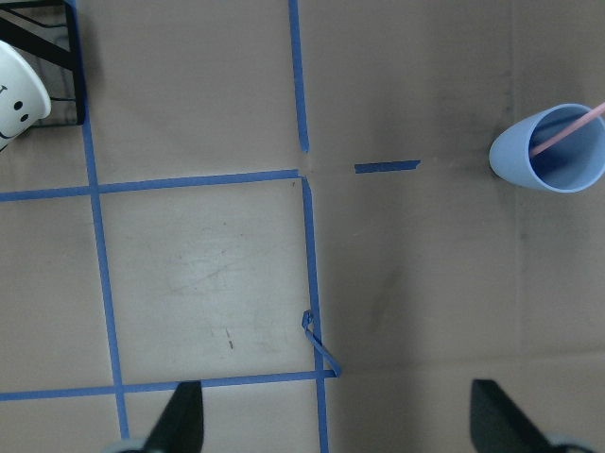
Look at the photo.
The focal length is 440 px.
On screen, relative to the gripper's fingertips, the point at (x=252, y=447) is lower.
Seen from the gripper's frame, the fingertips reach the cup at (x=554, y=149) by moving 9.8 inches right, 4.3 inches up and 12.2 inches forward.
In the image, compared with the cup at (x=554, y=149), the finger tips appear lower.
